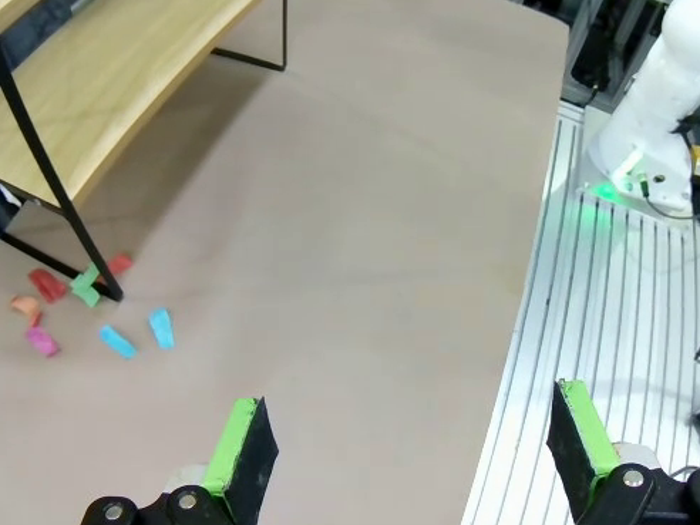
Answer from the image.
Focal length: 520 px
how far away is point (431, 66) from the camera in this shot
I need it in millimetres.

around 745 millimetres

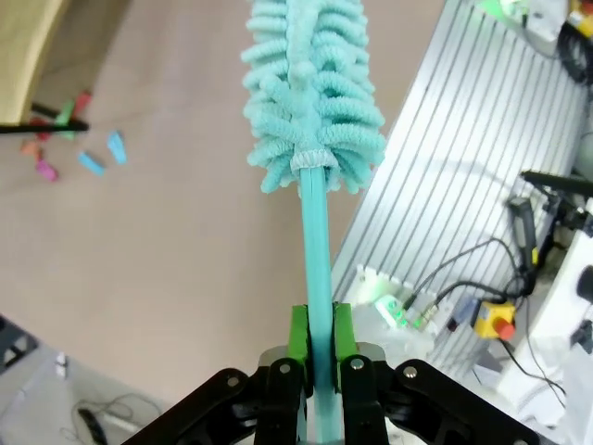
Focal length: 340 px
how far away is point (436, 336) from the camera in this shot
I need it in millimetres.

around 680 millimetres

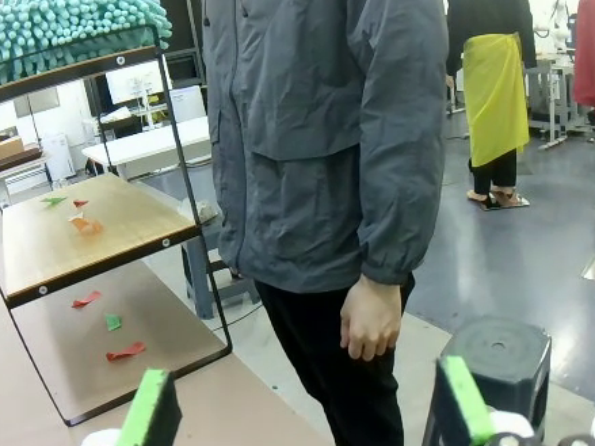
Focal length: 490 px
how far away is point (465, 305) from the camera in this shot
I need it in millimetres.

around 2039 millimetres

